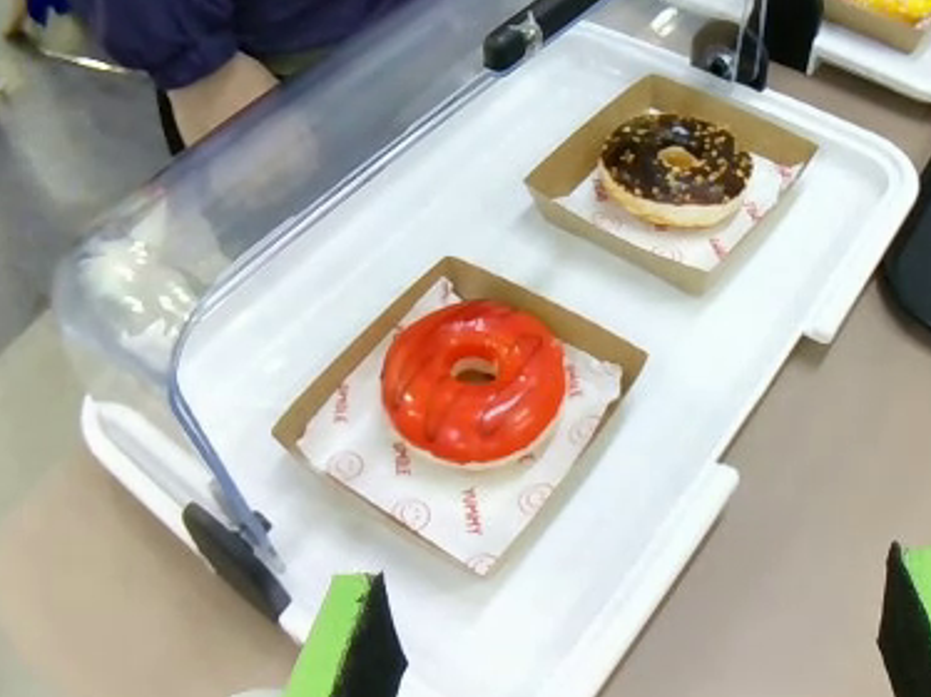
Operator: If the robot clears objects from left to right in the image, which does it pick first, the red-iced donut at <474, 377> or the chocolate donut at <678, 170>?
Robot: The red-iced donut.
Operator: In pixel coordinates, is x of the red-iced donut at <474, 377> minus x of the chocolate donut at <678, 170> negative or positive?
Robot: Negative.
